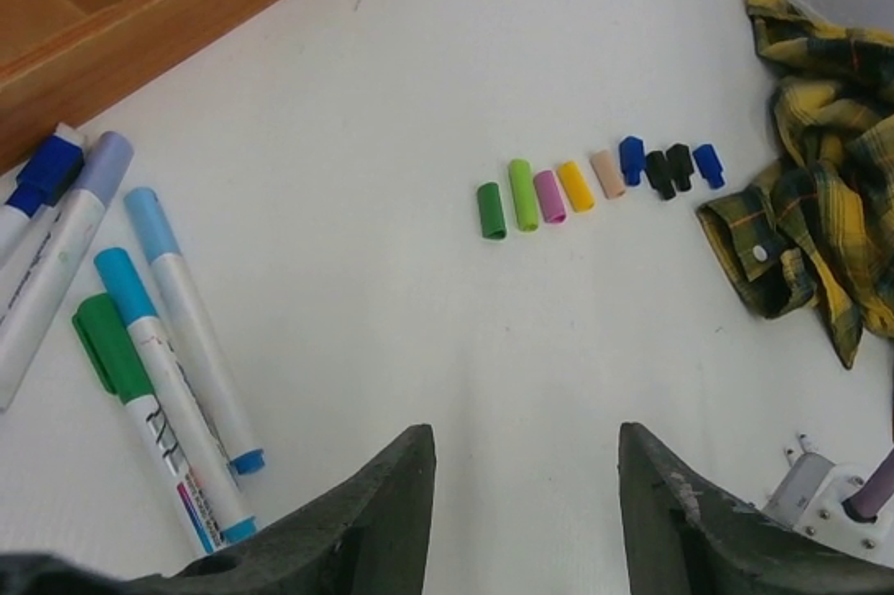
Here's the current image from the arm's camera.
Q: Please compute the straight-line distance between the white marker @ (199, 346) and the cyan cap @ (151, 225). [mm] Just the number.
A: 53
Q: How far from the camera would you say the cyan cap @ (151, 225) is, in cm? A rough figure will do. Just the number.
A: 25
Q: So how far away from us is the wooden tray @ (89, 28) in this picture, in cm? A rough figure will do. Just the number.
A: 22
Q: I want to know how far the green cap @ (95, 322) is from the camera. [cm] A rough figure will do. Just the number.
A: 23
